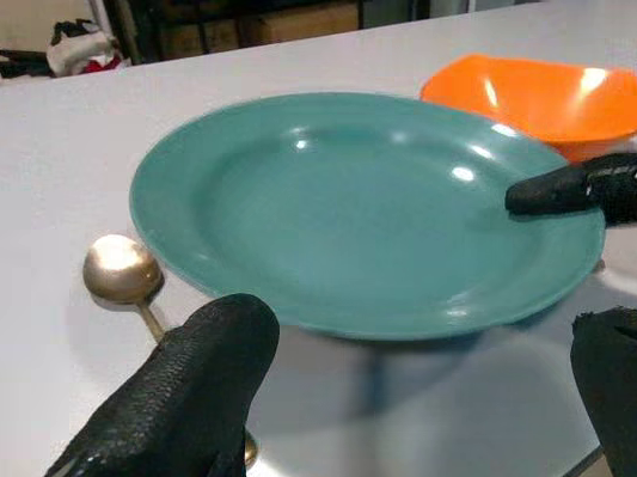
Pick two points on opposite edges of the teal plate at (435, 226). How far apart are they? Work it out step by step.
Physical size ≈ 20.7 cm
Edge pixels: (133, 181), (600, 251)
Apparent size = √((600 − 133)² + (251 − 181)²) = 472 px
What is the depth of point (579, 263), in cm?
20.7
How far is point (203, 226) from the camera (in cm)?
22.4
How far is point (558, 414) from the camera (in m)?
0.21
